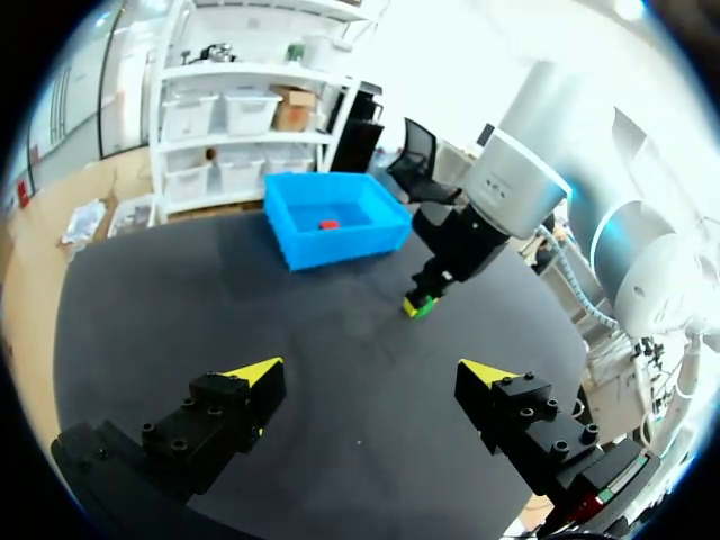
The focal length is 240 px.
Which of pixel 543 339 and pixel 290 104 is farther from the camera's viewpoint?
pixel 290 104

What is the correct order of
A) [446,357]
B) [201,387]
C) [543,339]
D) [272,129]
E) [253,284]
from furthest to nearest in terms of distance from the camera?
[272,129] → [543,339] → [446,357] → [253,284] → [201,387]

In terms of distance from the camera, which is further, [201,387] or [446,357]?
[446,357]

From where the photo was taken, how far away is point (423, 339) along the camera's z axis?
0.337m

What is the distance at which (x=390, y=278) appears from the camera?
39.8 centimetres

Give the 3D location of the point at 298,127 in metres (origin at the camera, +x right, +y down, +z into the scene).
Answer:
(-0.421, -0.869, 1.159)

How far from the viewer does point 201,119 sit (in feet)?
2.504

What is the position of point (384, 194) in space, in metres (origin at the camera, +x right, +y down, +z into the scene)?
(0.027, -0.160, 0.450)

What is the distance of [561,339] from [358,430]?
62.0 cm

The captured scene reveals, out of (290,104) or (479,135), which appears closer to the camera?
(290,104)

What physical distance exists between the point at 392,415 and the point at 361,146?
1753 mm

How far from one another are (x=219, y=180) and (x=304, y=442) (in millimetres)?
1514

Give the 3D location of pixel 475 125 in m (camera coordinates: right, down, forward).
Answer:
(1.400, -1.997, 2.481)

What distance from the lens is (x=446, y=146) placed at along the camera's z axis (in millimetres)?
2529

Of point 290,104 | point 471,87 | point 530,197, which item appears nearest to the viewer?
point 530,197

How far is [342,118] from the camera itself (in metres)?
1.229

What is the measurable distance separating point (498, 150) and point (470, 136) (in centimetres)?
326.1

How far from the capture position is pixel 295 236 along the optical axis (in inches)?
11.20

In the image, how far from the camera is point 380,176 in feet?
6.383

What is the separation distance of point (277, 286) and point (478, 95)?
3265 mm

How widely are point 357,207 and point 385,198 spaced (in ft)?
0.255

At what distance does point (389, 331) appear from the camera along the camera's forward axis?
0.325 metres

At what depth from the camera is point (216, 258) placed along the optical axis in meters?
0.292
